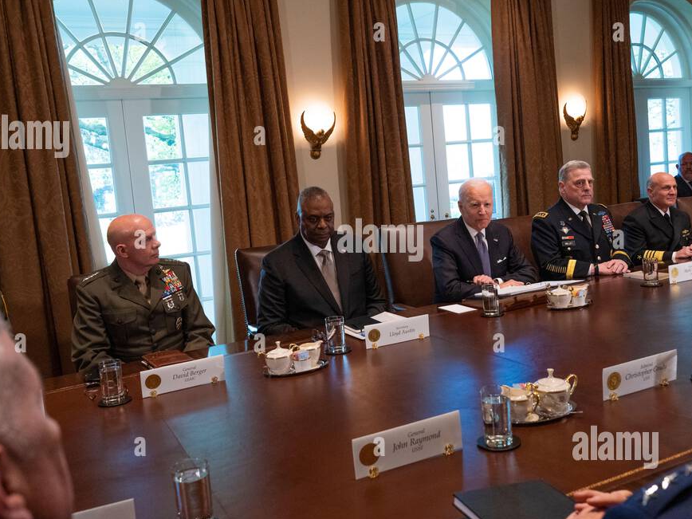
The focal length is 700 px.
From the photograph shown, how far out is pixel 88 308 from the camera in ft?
9.87

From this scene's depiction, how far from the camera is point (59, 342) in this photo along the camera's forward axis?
4.52 m

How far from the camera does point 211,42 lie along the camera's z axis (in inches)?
193

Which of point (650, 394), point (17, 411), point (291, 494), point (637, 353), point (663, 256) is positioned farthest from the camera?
point (663, 256)

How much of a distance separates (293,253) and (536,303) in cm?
124

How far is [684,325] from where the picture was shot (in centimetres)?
237

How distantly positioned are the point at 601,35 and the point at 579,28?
0.70ft

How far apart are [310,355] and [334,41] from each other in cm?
369

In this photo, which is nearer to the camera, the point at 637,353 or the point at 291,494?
the point at 291,494

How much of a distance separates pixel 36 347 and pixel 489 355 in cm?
327

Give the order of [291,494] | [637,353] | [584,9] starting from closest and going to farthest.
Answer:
1. [291,494]
2. [637,353]
3. [584,9]

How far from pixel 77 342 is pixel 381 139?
3.11m

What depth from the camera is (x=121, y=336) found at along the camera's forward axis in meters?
3.07

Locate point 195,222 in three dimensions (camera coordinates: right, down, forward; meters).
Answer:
(-1.13, -0.28, 5.38)

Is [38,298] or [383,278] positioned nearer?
[38,298]

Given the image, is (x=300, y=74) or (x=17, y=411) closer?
(x=17, y=411)

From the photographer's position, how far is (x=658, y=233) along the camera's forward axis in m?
4.53

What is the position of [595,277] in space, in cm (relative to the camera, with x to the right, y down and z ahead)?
(132, 10, 367)

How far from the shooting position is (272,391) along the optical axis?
2070 mm

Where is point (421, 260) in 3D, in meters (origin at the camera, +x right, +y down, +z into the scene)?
(0.42, 0.01, 3.94)

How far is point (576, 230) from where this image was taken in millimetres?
4293

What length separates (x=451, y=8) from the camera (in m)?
6.24

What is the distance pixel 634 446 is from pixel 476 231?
261cm
